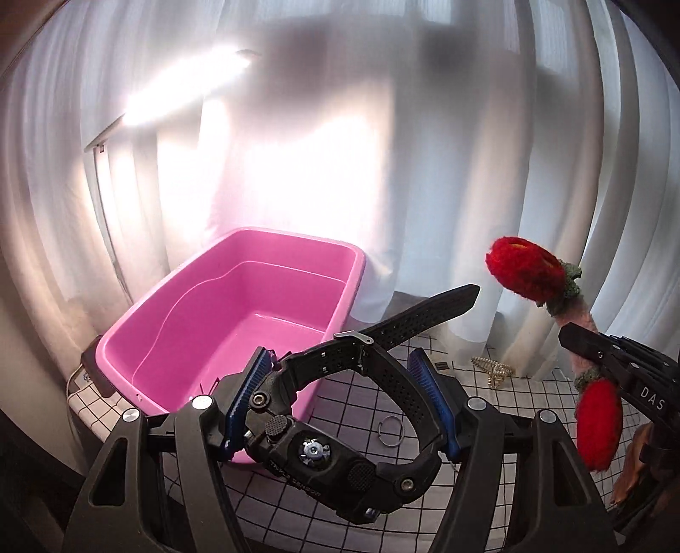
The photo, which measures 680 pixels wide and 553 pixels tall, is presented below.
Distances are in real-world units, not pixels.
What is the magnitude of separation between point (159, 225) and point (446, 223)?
1.962 feet

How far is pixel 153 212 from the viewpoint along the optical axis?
45.7 centimetres

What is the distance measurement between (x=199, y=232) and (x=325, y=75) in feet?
1.076

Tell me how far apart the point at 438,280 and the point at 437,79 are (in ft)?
1.137

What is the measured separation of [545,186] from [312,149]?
1.274ft

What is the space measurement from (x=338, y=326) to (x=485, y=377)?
352 mm

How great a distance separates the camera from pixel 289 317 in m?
0.505

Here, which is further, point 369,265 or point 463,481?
point 369,265

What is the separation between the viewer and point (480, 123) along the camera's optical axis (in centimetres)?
27.9

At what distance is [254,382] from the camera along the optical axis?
0.091m

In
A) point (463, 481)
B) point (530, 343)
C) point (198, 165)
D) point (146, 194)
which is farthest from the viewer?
point (146, 194)

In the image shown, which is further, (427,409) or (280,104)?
(280,104)

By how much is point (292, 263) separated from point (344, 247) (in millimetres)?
101

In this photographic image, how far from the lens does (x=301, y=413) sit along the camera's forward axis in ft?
0.593

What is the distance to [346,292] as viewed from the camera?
1.018 ft

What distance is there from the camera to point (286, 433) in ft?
0.204

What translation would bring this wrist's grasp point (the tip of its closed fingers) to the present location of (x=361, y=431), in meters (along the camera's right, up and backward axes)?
(0.031, -0.183, -0.211)

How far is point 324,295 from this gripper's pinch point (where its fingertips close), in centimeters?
33.3

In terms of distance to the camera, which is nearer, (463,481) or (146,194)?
(463,481)

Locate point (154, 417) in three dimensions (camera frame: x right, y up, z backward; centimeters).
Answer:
(-6.6, -4.8, -6.6)

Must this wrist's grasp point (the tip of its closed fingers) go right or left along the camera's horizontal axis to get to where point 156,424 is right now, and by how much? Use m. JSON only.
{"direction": "left", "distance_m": 0.064}

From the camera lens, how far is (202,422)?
63 mm

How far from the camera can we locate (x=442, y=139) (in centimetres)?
33.9

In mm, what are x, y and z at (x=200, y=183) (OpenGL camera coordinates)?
(-219, 155, -345)

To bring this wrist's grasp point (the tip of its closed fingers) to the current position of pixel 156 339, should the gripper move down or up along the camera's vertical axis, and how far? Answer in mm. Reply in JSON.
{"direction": "down", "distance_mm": 40}

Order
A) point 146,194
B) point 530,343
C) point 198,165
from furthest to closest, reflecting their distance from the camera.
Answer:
point 146,194, point 530,343, point 198,165

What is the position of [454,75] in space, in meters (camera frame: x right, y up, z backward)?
(0.162, 0.299, -0.260)
